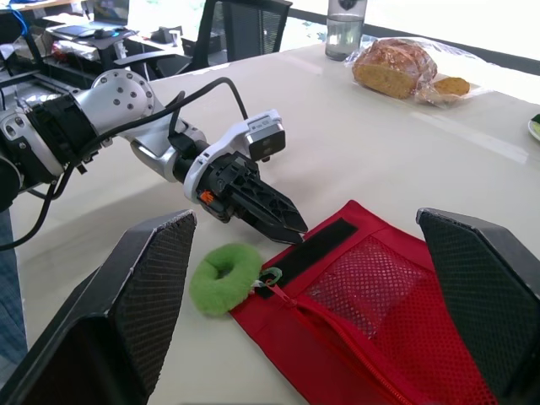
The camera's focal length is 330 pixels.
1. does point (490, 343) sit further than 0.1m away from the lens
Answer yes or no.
No.
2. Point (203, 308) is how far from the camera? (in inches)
That's 10.4in.
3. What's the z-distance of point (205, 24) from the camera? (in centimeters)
121.1cm or so.
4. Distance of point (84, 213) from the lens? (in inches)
Depth: 14.0in.
